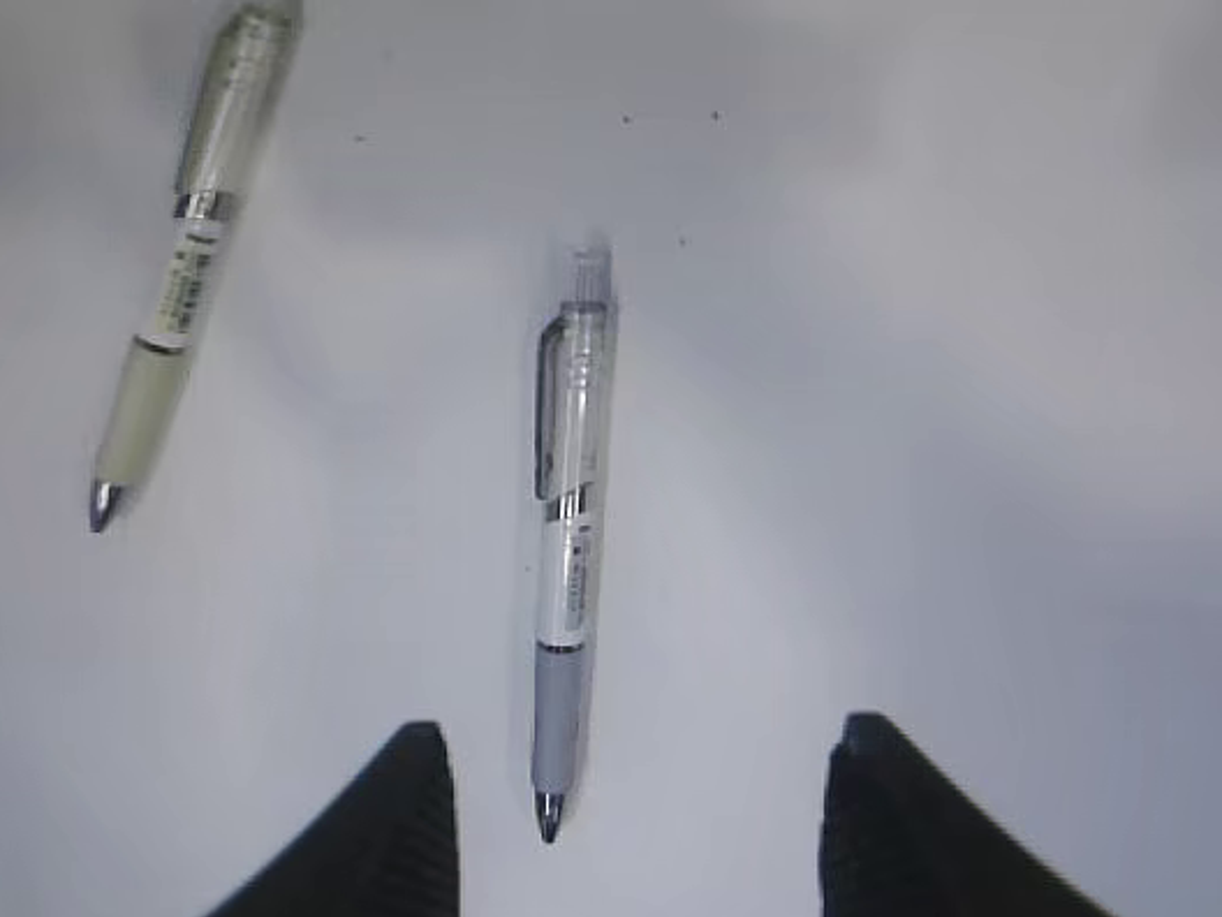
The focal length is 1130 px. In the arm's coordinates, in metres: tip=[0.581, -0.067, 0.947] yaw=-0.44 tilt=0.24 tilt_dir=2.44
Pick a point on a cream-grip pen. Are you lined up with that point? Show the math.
Cream-grip pen: pixel (181, 279)
Spot straight below the gripper: (772, 392)
Offset right in the image ≈ -0.147 m
Offset up in the image ≈ 0.019 m
Image right, in the arm's axes = (cos(yaw), sin(yaw)) = (cos(-0.44), sin(-0.44)) = (0.905, -0.426)
Image up, in the arm's axes = (-sin(yaw), cos(yaw)) = (0.426, 0.905)
Move = offset right × image right + offset up × image up = -0.147 × (0.905, -0.426) + 0.019 × (0.426, 0.905) = (-0.125, 0.080) m
New position = tip + move = (0.581, -0.067) + (-0.125, 0.080) = (0.456, 0.013) m
Length of the move = √((-0.125)² + 0.080²) = 0.148 m
Lined up (within 0.02 m)? 0.148 ≥ 0.02, so no
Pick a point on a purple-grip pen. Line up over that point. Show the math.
Purple-grip pen: pixel (563, 545)
Spot straight below the gripper: (772, 392)
Offset right in the image ≈ -0.049 m
Offset up in the image ≈ -0.040 m
Image right, in the arm's axes = (cos(yaw), sin(yaw)) = (cos(-0.44), sin(-0.44)) = (0.905, -0.426)
Image up, in the arm's axes = (-sin(yaw), cos(yaw)) = (0.426, 0.905)
Move = offset right × image right + offset up × image up = -0.049 × (0.905, -0.426) + (-0.040) × (0.426, 0.905) = (-0.061, -0.015) m
New position = tip + move = (0.581, -0.067) + (-0.061, -0.015) = (0.520, -0.082) m
Length of the move = √((-0.061)² + (-0.015)²) = 0.063 m
Lined up before moving (within 0.02 m)? 0.063 ≥ 0.02, so no
